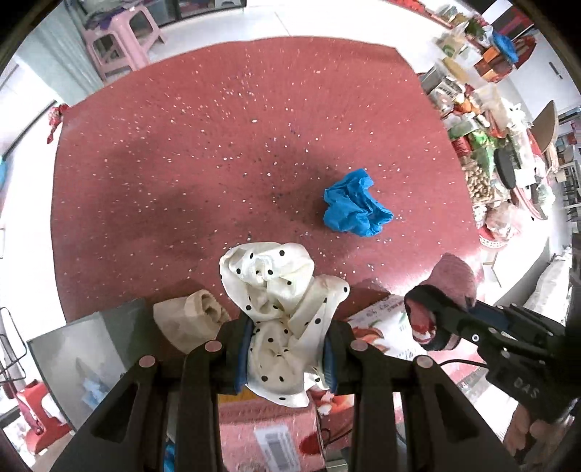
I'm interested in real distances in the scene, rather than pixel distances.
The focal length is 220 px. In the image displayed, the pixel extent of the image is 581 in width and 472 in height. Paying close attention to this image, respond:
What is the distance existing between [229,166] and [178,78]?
20.6 cm

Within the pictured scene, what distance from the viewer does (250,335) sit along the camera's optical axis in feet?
0.30

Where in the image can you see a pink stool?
[124,40]

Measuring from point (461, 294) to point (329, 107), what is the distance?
0.30 meters

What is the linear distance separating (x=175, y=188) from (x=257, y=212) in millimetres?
111

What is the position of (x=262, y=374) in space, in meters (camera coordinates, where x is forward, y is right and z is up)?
(0.081, -0.009, -0.052)

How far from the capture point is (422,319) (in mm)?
131

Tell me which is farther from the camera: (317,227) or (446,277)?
(317,227)

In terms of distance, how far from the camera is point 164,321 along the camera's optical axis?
21.3 cm

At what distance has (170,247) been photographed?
247 mm

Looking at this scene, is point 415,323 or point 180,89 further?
point 180,89

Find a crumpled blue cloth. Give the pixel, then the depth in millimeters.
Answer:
(354, 203), 225 millimeters

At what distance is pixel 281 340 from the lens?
9.0 cm

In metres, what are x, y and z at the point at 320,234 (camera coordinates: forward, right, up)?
(0.269, 0.043, 0.016)

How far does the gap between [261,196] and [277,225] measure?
40 millimetres

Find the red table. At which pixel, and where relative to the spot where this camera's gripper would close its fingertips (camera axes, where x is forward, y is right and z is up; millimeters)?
[218, 145], offset (129, -87, 167)

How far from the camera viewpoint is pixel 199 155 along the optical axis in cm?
25.6

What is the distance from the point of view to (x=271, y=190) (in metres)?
0.27

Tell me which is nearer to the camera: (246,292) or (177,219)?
(246,292)

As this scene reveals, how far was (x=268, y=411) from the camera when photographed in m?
0.12
